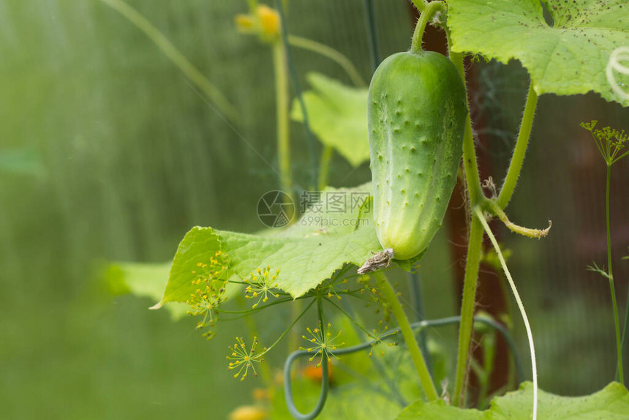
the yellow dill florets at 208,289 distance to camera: 41.7 centimeters
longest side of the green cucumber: 9.8 centimeters
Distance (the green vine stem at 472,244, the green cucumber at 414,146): 7.3 centimeters
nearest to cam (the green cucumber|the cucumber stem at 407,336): the green cucumber
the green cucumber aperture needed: 4.3 centimeters
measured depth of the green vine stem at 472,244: 44.5 centimeters
